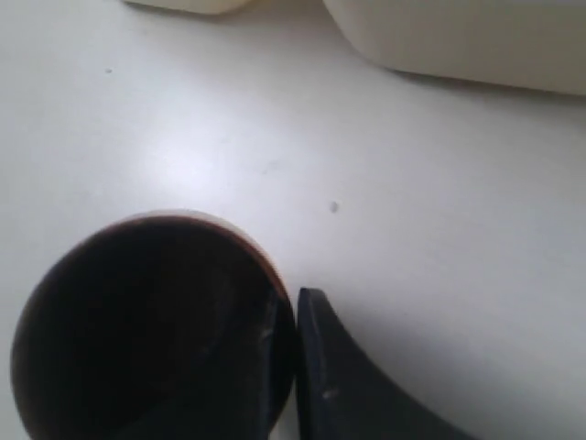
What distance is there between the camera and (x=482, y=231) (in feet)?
0.60

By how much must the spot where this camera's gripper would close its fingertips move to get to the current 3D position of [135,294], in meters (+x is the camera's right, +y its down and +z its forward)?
(-0.049, -0.002, 0.022)

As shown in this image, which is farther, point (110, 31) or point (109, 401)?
point (110, 31)

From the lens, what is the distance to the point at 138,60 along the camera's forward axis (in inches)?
11.77

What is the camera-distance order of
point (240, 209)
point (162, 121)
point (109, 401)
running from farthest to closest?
point (162, 121), point (240, 209), point (109, 401)

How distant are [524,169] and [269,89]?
5.22 inches

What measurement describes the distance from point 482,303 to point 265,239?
102 mm

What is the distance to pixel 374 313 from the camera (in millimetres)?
193

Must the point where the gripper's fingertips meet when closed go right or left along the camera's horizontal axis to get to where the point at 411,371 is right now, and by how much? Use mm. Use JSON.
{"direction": "right", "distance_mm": 49}

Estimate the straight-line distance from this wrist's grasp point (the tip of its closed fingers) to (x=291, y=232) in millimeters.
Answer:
101

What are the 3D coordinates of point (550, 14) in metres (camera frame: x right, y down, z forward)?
(0.075, -0.054, 0.131)

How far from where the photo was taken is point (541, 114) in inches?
7.29

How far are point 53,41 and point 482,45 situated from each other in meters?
0.32

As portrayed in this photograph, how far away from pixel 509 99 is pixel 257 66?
13.2 centimetres

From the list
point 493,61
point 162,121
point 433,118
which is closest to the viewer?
point 493,61

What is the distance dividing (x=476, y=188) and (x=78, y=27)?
0.995 feet

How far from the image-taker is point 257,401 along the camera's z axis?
0.226 ft

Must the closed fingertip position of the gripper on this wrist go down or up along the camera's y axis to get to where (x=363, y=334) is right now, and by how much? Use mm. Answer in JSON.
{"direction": "down", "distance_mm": 25}

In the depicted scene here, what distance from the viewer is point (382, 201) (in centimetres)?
20.4

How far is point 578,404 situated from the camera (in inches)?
6.16

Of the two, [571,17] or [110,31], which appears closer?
[571,17]

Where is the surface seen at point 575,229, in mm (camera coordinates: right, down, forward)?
(106, 11, 170)

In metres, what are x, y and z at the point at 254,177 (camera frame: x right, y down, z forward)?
(-0.020, -0.012, 0.237)

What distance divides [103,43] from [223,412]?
31.4 cm

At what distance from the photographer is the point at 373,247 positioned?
201 mm

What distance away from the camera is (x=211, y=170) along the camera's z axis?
250 mm
